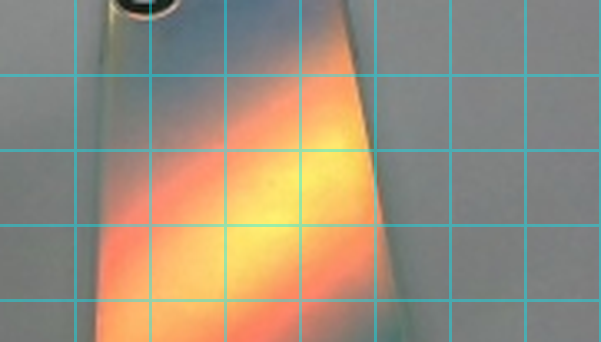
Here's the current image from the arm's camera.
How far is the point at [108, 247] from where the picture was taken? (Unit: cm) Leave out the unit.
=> 18.1
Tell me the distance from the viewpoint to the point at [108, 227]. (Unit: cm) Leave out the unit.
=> 18.3
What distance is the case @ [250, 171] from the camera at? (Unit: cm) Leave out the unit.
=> 19.5
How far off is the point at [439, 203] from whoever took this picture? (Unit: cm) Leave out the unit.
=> 20.0
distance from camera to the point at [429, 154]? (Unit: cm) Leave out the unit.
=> 20.7
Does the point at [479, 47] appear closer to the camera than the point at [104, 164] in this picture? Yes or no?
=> no
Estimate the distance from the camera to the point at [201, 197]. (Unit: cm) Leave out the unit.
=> 18.9
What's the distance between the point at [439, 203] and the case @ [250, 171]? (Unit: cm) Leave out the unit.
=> 5.2
